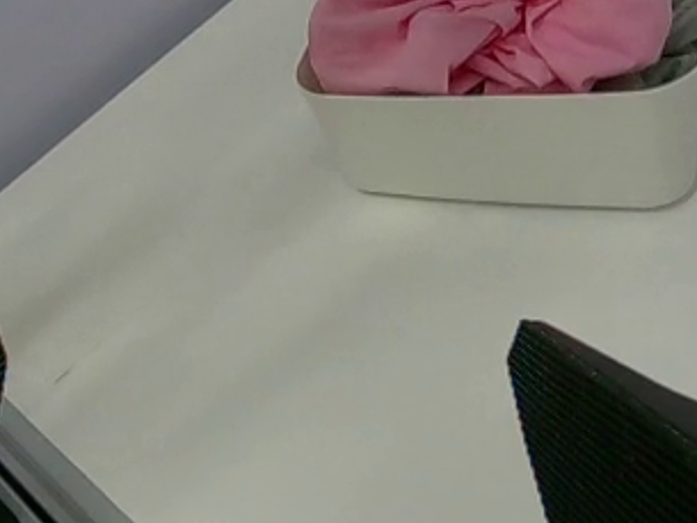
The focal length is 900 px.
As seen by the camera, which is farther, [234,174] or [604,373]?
[234,174]

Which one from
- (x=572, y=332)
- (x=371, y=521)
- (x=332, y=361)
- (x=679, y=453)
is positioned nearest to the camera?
(x=679, y=453)

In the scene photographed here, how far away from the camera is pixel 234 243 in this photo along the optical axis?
748 millimetres

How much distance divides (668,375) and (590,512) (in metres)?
0.466

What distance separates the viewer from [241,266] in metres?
0.726

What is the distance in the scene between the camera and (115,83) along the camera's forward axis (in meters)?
1.014

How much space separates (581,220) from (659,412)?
1.863 feet

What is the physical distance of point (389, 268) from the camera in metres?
0.677

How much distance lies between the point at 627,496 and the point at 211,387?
1.841ft

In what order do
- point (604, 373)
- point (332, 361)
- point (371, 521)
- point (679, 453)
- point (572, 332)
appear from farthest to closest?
point (332, 361)
point (572, 332)
point (371, 521)
point (604, 373)
point (679, 453)

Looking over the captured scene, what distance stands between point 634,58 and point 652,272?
0.462ft

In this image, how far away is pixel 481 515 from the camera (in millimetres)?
530

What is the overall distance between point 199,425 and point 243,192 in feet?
0.785

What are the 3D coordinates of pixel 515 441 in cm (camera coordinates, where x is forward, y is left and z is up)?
(55.4, -9.9, -10.8)

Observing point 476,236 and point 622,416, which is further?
point 476,236

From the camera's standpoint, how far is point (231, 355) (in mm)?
665

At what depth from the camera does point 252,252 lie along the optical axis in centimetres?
73.3

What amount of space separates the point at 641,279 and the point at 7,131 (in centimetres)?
66.6

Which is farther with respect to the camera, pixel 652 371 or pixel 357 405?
pixel 357 405

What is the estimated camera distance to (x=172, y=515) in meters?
0.586

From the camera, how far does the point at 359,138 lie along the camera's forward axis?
26.67 inches

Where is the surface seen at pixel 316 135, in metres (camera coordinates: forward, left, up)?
(0.814, 0.030, 0.115)

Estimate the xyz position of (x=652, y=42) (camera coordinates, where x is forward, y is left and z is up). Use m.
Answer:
(0.593, -0.195, 0.143)
